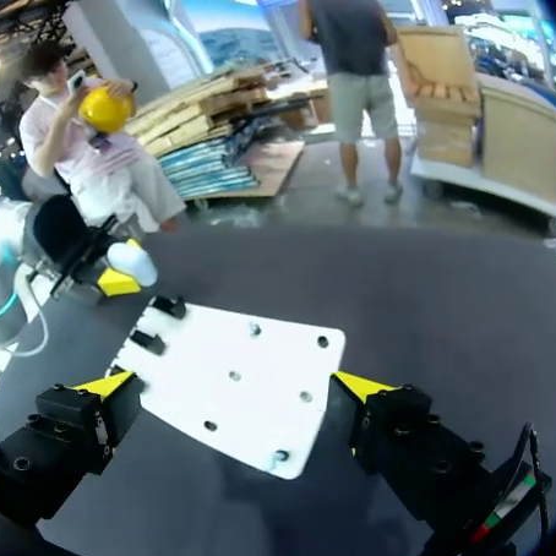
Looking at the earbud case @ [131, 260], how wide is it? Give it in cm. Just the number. 3.0
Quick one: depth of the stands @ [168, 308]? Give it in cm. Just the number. 35.6
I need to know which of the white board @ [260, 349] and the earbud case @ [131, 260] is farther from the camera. white board
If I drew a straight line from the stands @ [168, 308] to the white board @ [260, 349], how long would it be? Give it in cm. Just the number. 15.0
